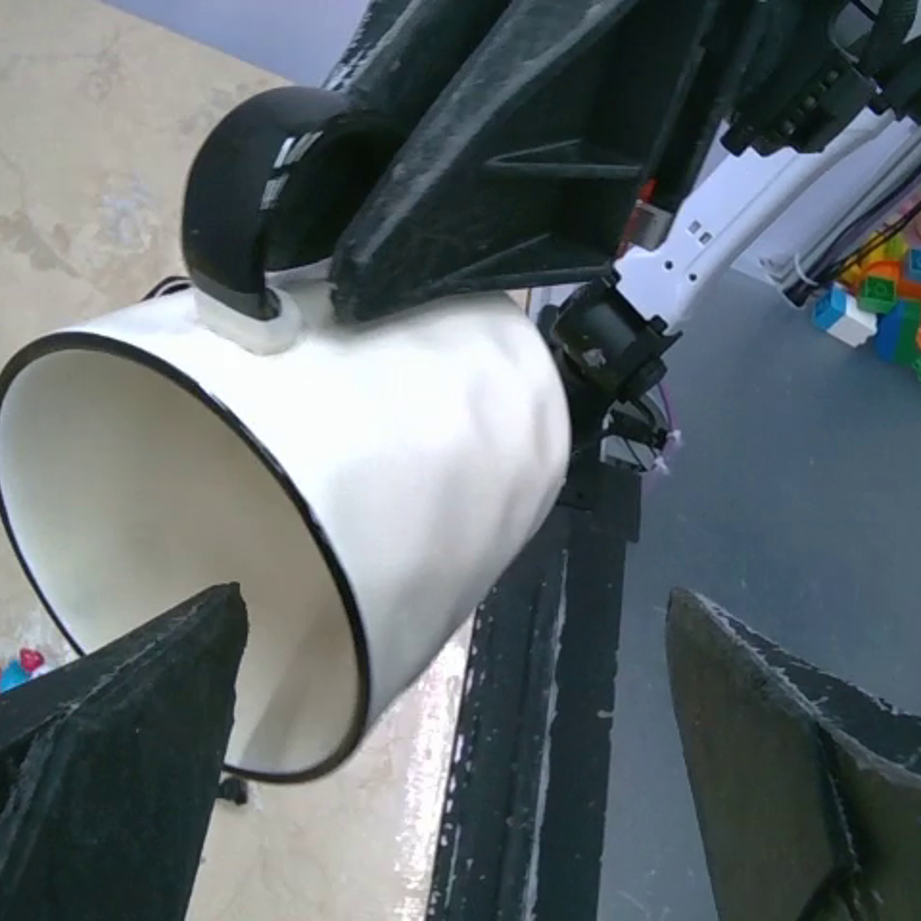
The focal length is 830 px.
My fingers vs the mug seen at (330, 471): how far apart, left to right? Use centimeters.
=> Left: 1.6 cm.
